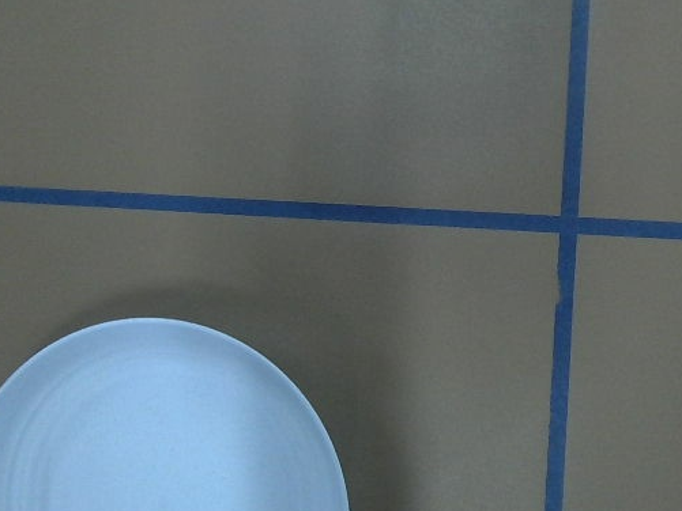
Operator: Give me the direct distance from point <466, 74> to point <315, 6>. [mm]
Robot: The 3D distance between point <466, 74> and point <315, 6> comes to 103 mm.
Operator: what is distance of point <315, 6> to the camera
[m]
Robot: Point <315, 6> is at a depth of 0.389 m.
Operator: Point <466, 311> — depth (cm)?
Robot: Relative to the camera, point <466, 311> sits at a depth of 37.1 cm.
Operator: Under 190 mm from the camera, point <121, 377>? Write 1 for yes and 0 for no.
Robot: 0
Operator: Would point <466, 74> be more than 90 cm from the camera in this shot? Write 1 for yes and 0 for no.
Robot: 0
